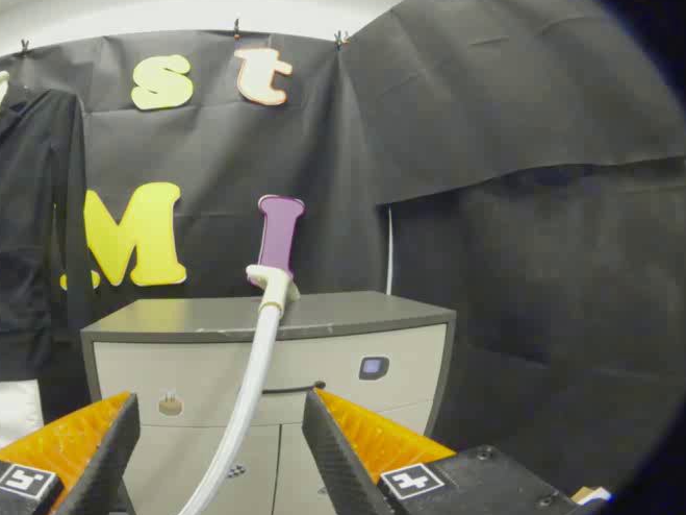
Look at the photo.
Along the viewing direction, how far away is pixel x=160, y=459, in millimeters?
I'd estimate 347 mm.
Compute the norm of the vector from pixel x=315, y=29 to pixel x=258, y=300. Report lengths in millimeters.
The distance is about 1185 mm.
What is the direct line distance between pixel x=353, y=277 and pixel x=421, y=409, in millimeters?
609 mm
